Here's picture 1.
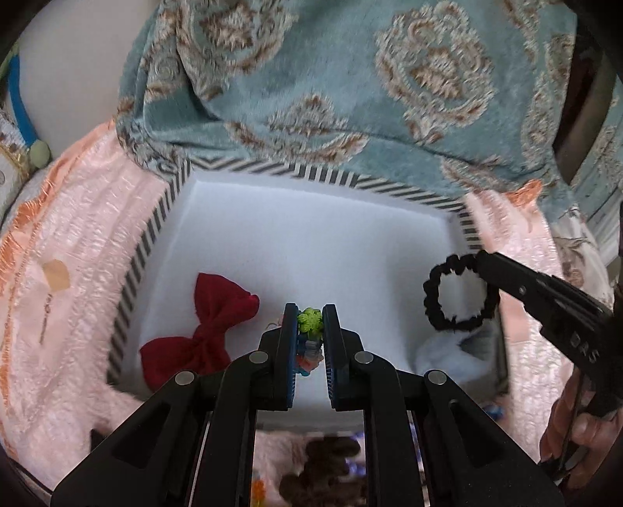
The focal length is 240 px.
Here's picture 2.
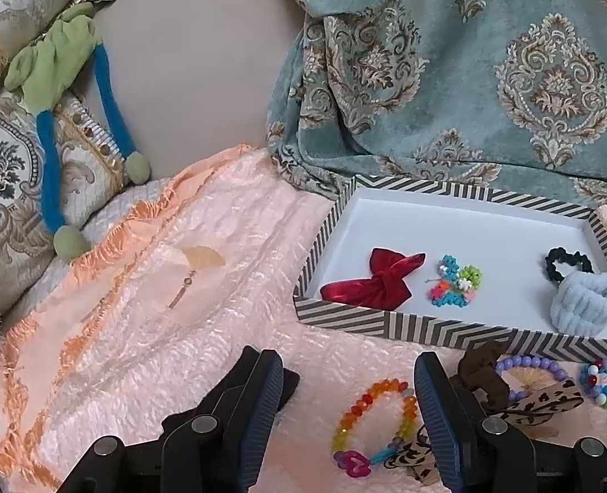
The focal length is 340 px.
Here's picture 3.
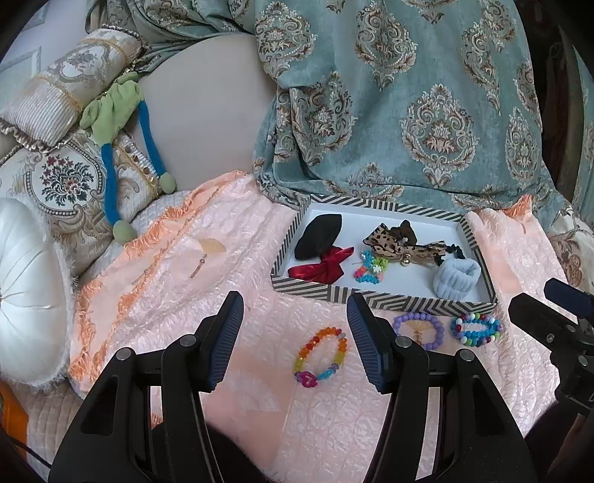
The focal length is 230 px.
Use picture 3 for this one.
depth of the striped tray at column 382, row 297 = 260 millimetres
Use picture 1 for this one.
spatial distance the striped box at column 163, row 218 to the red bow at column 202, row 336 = 115 millimetres
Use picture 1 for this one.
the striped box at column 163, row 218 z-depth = 190 millimetres
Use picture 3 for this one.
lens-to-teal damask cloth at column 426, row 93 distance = 400 millimetres
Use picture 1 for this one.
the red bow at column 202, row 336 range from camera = 147 millimetres
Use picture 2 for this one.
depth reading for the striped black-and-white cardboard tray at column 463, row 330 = 235 millimetres
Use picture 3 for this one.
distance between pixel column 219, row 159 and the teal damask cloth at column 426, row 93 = 618 millimetres
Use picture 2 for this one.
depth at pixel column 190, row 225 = 470 millimetres
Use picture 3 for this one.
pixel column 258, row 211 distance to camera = 494 millimetres
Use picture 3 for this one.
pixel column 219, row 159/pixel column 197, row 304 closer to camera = pixel column 197, row 304
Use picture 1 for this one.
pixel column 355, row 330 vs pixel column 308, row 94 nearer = pixel column 355, row 330
